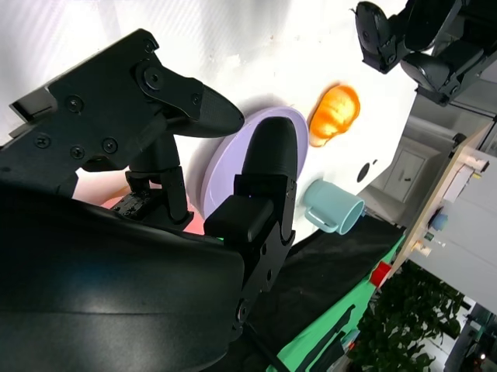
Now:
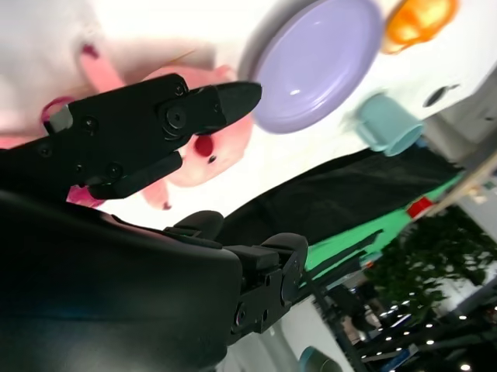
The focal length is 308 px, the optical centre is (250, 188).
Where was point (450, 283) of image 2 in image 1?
[430, 342]
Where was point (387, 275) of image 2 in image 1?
[370, 350]
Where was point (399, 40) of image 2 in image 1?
[323, 135]
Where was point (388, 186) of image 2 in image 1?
[346, 260]
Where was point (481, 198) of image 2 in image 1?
[426, 249]
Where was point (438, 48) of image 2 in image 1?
[353, 135]
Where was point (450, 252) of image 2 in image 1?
[419, 308]
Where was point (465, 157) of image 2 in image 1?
[401, 216]
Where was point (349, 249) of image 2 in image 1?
[328, 334]
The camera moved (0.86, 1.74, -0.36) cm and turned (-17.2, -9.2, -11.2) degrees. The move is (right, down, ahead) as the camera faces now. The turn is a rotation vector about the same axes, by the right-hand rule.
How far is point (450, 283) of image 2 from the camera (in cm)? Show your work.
Same point in image 1: (430, 342)
Lens distortion: small
Corrected for the turn = (430, 342) rotated by (17.2, 9.2, 11.2) degrees = (451, 283)
Shift in x = 451 - 450 = 1 px, too small to triangulate
Depth by eye ≈ 420.3 cm
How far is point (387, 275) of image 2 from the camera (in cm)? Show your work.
Same point in image 1: (370, 350)
Lens distortion: small
Corrected for the turn = (370, 350) rotated by (17.2, 9.2, 11.2) degrees = (389, 275)
Shift in x = 389 - 387 = 2 px, too small to triangulate
Depth by eye ≈ 419.4 cm
